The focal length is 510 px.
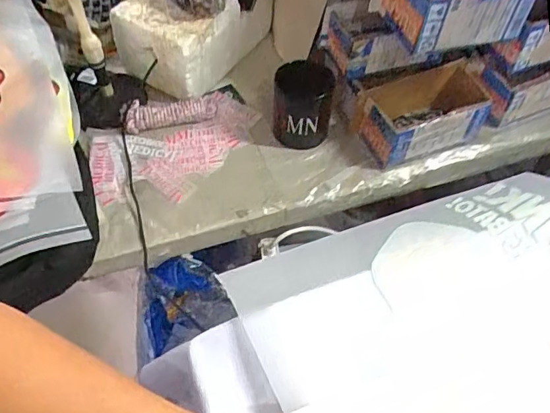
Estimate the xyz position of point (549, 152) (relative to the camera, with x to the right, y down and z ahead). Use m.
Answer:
(0.423, -0.084, 0.787)

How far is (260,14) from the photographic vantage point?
81.8 cm

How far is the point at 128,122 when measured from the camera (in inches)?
29.55

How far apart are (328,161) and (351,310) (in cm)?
31.3

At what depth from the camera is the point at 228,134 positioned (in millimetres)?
755

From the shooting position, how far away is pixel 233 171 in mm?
706

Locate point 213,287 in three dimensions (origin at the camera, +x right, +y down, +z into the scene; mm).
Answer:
(-84, 113, 706)

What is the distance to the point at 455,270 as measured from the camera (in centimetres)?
47.1

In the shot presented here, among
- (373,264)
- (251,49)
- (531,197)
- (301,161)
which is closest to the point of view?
(373,264)

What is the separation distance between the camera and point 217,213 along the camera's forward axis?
658 mm

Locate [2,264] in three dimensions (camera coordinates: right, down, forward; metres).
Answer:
(-0.256, 0.055, 0.479)

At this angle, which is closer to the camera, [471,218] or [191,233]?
[471,218]

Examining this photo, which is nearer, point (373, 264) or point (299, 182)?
point (373, 264)

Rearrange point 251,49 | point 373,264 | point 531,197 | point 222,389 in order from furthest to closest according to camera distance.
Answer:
point 251,49, point 531,197, point 373,264, point 222,389

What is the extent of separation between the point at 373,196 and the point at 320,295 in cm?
29.2

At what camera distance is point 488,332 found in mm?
445

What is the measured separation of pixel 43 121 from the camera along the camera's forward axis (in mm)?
579

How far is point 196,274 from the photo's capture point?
69.2cm

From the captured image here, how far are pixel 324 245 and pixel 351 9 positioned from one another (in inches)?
13.60

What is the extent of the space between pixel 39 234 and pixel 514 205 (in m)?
0.479

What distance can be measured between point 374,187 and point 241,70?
33.4 centimetres

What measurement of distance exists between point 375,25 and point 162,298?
18.51 inches

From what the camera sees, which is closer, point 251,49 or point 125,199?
point 125,199
